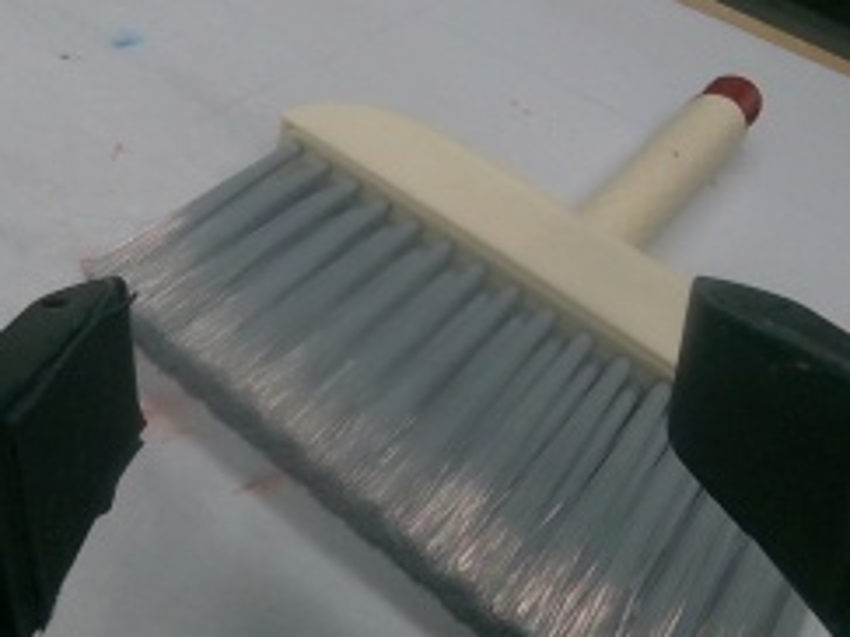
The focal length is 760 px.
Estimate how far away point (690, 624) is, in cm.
13.5
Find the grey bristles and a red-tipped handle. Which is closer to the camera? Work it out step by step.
Grey bristles: at (445, 421), depth ≈ 15.2 cm
Red-tipped handle: at (676, 148), depth ≈ 25.1 cm
Depths: 15.2 < 25.1
Answer: grey bristles
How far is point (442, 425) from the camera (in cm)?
15.2
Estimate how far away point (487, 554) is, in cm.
13.6
